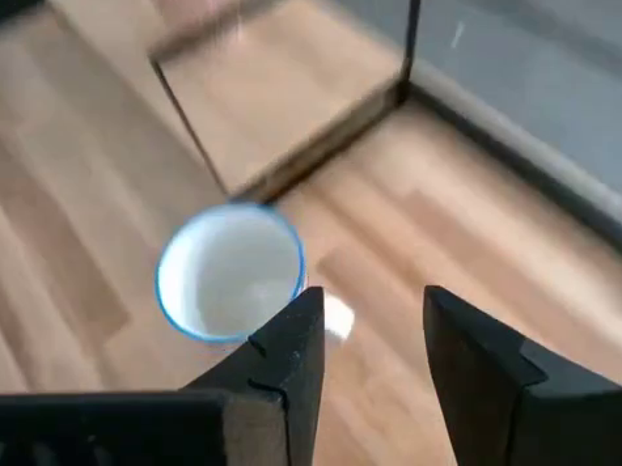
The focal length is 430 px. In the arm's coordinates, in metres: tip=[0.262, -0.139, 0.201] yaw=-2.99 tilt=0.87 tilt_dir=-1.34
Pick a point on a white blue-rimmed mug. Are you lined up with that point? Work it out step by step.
White blue-rimmed mug: pixel (232, 270)
Going straight down, the gripper lands at: (383, 406)
Gap right in the image: about -0.094 m
Gap up in the image: about 0.074 m
Image right, in the arm's axes = (cos(yaw), sin(yaw)) = (cos(-2.99), sin(-2.99)) = (-0.989, -0.151)
Image up, in the arm's axes = (-sin(yaw), cos(yaw)) = (0.151, -0.989)
Move = gap right * image right + gap up * image up = -0.094 * (-0.989, -0.151) + 0.074 * (0.151, -0.989) = (0.104, -0.059) m
Target = tip + move = (0.262, -0.139) + (0.104, -0.059) = (0.366, -0.198) m
Distance to move = sqrt(0.104^2 + (-0.059)^2) = 0.120 m
Lined up (within 0.02 m)? 0.120 >= 0.02, so no
